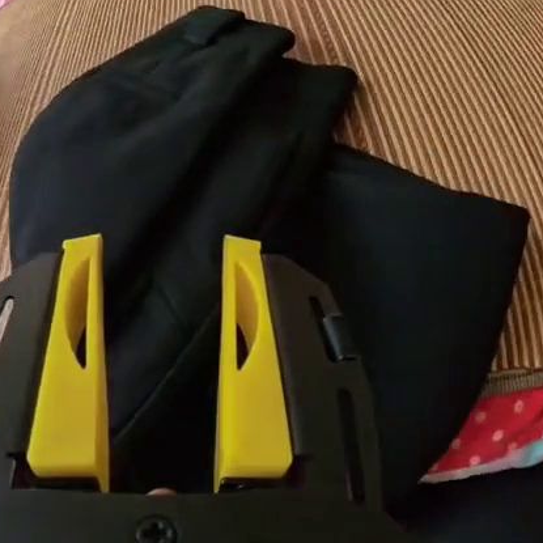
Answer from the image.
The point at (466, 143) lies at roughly 28.2 cm from the camera.
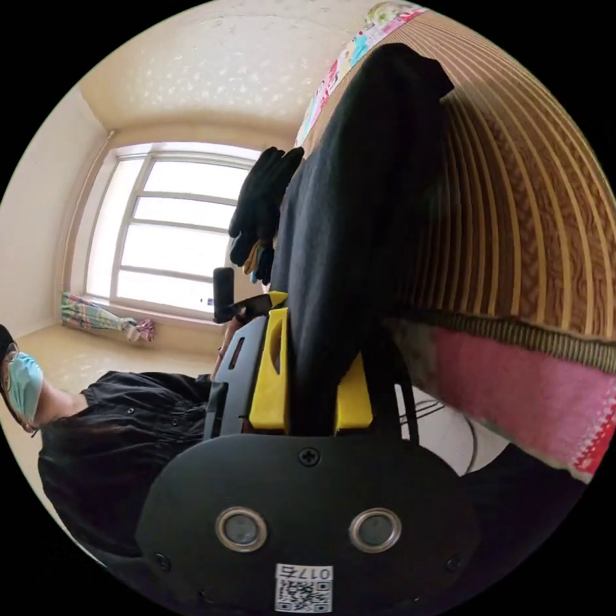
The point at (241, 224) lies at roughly 58.7 cm from the camera.
